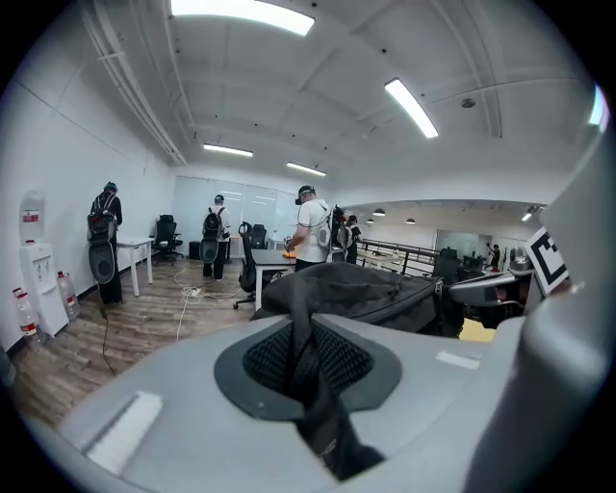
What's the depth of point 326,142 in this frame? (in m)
3.825 meters.
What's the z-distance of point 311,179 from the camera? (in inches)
216.0 inches.
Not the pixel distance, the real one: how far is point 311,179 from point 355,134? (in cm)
254.5 centimeters.
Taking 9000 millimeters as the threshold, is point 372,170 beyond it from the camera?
No.
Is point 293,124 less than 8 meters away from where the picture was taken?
Yes.
